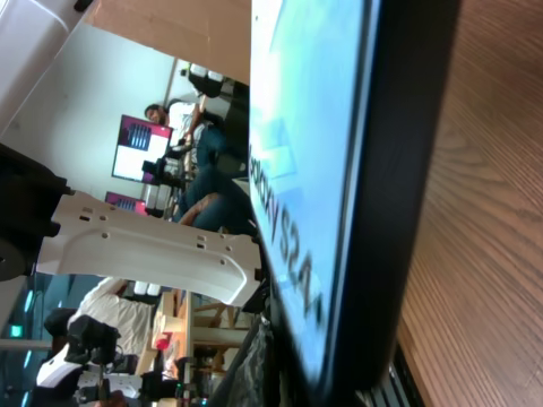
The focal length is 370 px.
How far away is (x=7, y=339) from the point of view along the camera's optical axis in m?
3.833

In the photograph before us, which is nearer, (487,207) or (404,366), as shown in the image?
(487,207)

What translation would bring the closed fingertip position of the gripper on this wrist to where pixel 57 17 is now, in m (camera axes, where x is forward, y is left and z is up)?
(0.110, 0.122, 0.135)

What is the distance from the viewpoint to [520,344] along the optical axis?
0.903 feet

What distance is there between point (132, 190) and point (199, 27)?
2.280 m

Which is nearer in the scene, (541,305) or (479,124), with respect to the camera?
(541,305)

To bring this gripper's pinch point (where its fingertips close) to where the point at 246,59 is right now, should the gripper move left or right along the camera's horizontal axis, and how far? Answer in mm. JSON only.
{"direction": "left", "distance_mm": 60}

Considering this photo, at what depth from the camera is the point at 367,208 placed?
42mm

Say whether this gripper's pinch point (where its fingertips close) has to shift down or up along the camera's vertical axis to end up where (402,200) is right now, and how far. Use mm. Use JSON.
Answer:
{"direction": "up", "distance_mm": 35}

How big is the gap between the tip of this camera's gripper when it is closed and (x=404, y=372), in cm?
35.0

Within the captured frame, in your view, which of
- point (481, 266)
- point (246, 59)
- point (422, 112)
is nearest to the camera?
point (422, 112)

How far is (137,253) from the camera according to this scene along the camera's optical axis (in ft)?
1.133

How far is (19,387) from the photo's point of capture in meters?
3.818

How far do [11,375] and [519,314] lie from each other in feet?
15.662

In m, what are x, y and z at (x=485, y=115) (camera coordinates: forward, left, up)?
(0.355, -0.217, 0.089)

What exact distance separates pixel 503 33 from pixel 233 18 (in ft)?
1.786

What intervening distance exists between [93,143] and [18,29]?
3.778 meters

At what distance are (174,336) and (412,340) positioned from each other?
57.39 inches

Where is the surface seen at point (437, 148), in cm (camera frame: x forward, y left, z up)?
(40.9, -19.1, 6.3)

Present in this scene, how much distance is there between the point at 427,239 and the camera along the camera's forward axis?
0.394 m

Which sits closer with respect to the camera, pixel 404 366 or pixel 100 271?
pixel 100 271

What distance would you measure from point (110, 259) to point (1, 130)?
0.449 feet

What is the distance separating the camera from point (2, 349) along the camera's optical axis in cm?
381.5

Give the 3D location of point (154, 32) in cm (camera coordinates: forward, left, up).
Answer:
(74.9, 23.3, 34.4)

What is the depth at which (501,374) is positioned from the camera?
28.4cm

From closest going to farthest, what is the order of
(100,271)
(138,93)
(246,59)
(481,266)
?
1. (481,266)
2. (100,271)
3. (246,59)
4. (138,93)

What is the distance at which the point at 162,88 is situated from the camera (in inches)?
140.76
